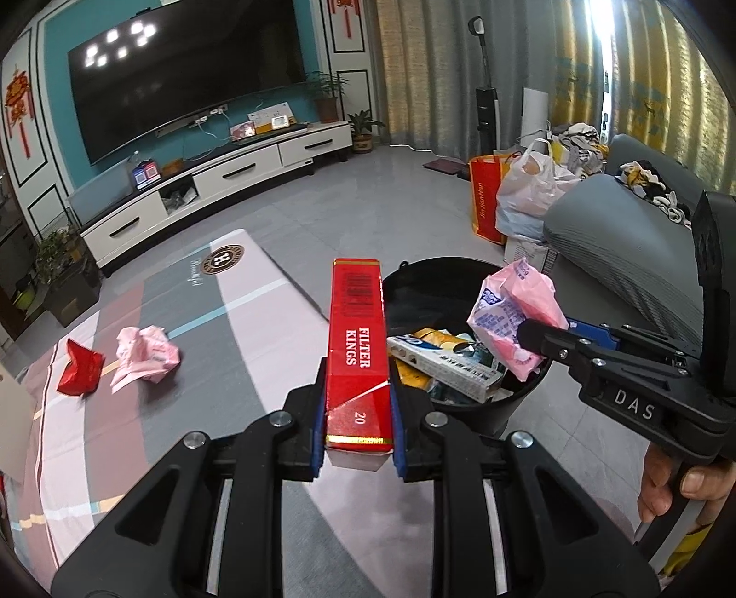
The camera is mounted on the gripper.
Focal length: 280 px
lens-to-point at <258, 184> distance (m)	1.8
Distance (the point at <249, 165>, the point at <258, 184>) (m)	0.2
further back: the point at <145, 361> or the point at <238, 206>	point at <238, 206>
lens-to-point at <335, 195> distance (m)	1.6
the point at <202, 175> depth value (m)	1.5
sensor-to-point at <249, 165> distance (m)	1.6
